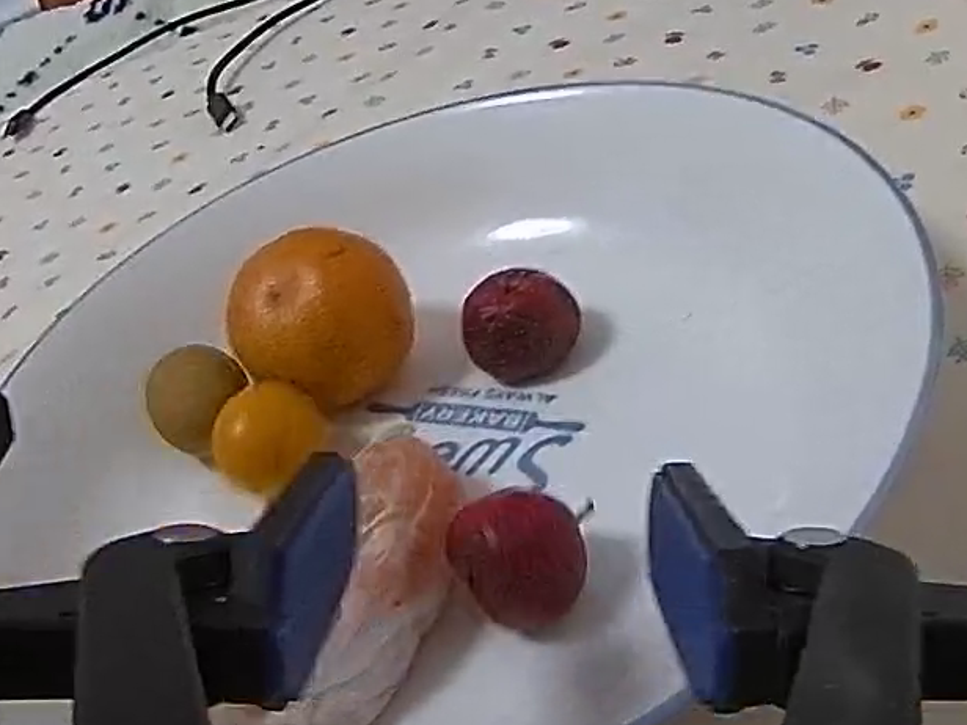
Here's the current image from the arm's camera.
Width of the dark red fruit seen at 520,317 please. I need it in cm.
About 2.5 cm
From where this photo was taken, how far away is the white plate, in cm?
About 24.8 cm
